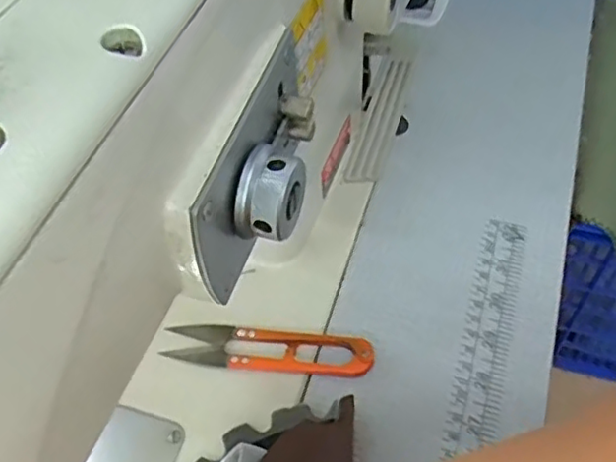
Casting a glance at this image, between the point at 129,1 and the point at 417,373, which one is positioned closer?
the point at 129,1

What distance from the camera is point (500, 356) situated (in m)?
0.36

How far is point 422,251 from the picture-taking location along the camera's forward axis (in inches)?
15.82

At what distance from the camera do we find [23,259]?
0.15m

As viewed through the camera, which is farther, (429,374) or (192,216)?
(429,374)

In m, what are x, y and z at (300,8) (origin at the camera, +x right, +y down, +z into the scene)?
(-0.003, -0.097, 0.280)

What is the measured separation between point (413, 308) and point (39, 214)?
26.4cm

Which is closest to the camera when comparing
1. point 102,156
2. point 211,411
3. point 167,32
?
point 102,156

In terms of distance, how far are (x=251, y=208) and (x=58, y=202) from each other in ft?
0.31

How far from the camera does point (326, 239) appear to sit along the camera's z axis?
0.41m

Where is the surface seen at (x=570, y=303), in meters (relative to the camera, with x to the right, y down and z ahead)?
(0.415, 0.114, 1.017)

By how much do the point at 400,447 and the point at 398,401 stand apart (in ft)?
0.08

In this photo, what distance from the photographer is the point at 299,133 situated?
0.936ft

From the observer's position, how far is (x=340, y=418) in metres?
0.30

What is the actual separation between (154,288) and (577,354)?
1.00 metres

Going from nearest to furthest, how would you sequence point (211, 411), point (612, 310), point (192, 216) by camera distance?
point (192, 216)
point (211, 411)
point (612, 310)

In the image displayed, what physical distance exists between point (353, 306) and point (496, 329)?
82 millimetres

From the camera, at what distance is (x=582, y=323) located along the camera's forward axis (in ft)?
3.30

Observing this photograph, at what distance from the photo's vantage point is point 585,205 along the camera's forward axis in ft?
1.41

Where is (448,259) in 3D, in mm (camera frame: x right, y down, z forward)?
(87, 18, 397)

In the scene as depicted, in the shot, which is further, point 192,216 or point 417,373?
point 417,373

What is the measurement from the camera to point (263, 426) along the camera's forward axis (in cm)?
34.3

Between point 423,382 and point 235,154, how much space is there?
0.590 feet
